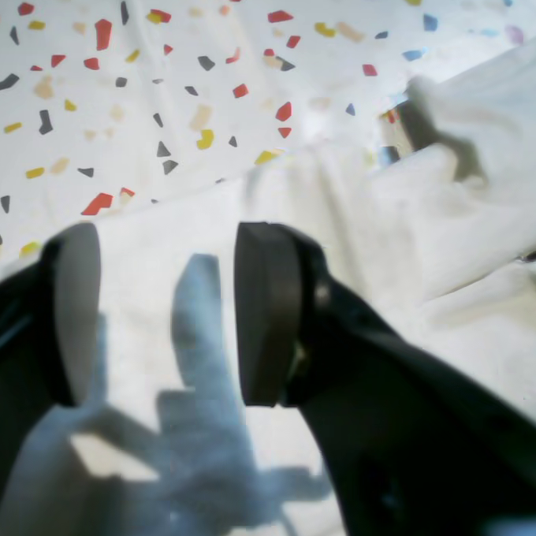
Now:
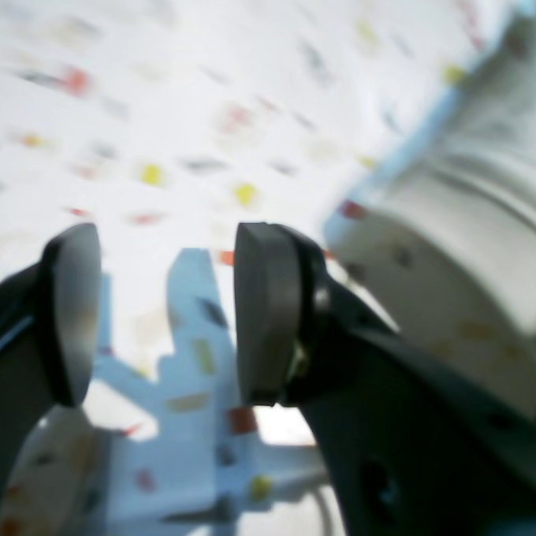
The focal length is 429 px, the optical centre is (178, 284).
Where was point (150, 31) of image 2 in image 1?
[32, 142]
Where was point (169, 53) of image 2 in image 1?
[48, 160]
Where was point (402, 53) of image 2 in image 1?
[230, 151]
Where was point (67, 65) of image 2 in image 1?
out of view
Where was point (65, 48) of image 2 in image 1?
out of view
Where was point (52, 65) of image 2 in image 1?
out of view
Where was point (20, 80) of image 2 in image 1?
out of view
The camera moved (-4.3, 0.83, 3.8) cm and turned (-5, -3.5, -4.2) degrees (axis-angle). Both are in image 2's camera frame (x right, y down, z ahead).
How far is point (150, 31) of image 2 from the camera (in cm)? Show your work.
In image 1: (32, 142)
Lens distortion: small
Corrected for the turn = (32, 142) rotated by (5, 3.5, 4.2) degrees = (68, 93)
Shift in x = 68 - 150 = -82 px
Pixels from centre = 68 - 178 = -110 px
Depth = (focal length * move right - pixels from centre * move ahead) / shift = (429 * (-4.3) - (-110) * 3.8) / (-82) = (-1844.7 - (-418)) / (-82) = -1426.7 / (-82) = 17.4 cm
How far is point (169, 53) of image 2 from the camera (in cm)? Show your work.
In image 1: (48, 160)
Lens distortion: small
Corrected for the turn = (48, 160) rotated by (5, 3.5, 4.2) degrees = (84, 112)
Shift in x = 84 - 169 = -85 px
Pixels from centre = 84 - 178 = -94 px
Depth = (focal length * move right - pixels from centre * move ahead) / shift = (429 * (-4.3) - (-94) * 3.8) / (-85) = (-1844.7 - (-357.2)) / (-85) = -1487.5 / (-85) = 17.5 cm
